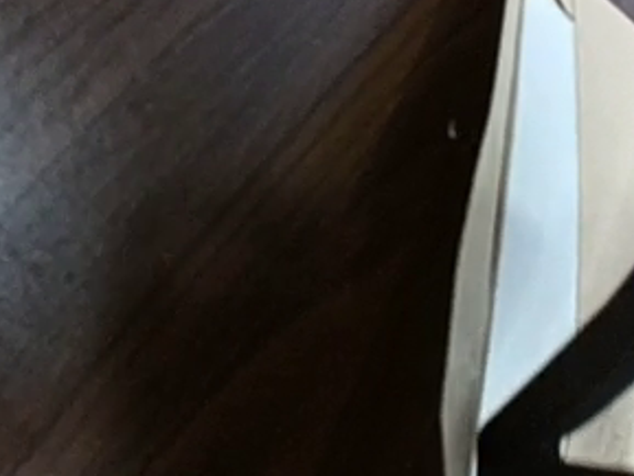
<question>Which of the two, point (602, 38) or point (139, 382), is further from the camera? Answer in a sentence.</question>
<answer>Point (602, 38) is farther.</answer>
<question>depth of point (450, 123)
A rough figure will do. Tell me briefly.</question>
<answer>Around 0.14 m.</answer>
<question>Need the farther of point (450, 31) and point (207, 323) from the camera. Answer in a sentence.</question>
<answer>Point (450, 31) is the farther one.</answer>
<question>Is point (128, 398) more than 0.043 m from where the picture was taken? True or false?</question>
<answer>True</answer>
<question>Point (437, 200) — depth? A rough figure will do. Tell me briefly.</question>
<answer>Close to 0.14 m.</answer>
